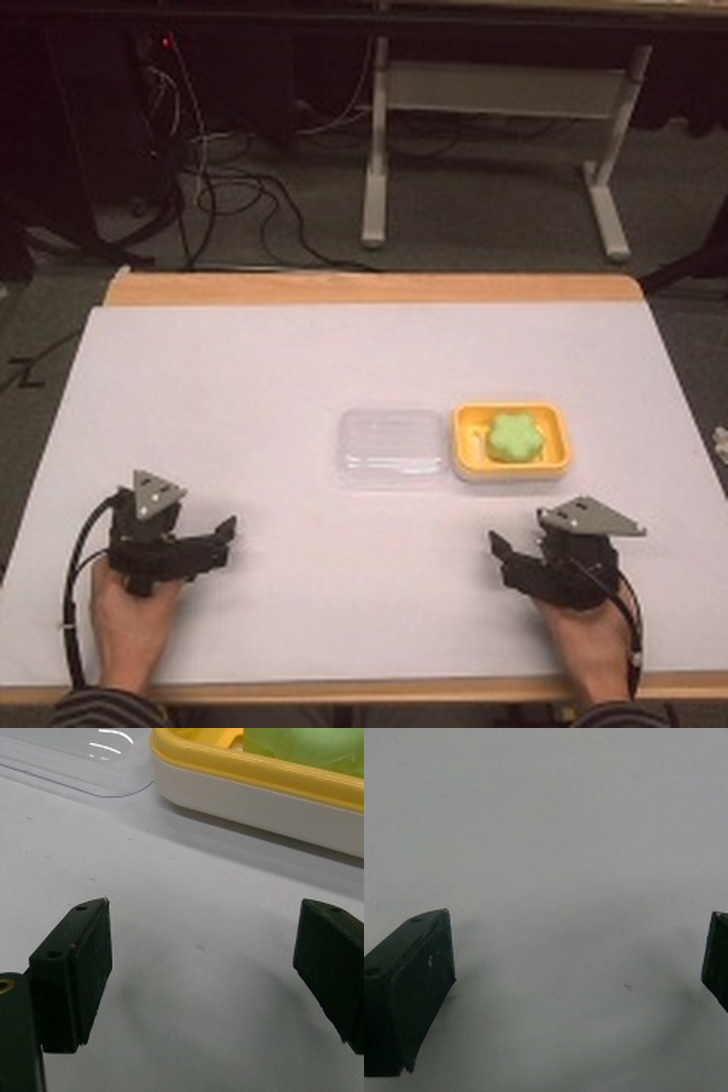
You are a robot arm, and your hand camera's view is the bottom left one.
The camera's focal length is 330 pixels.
The Euclidean distance from point x=206, y=1021 to the box wall at pixel x=309, y=811 measures 8.5 centimetres.
Taking depth into account, the lid at pixel x=60, y=751 and point x=329, y=983 are 18.9 centimetres apart.
Comparing how far point x=206, y=1021 and point x=117, y=919 are from the camera, the nearer is point x=206, y=1021.
From the look of it, the box wall at pixel x=309, y=811 is 12.5 centimetres from the camera.
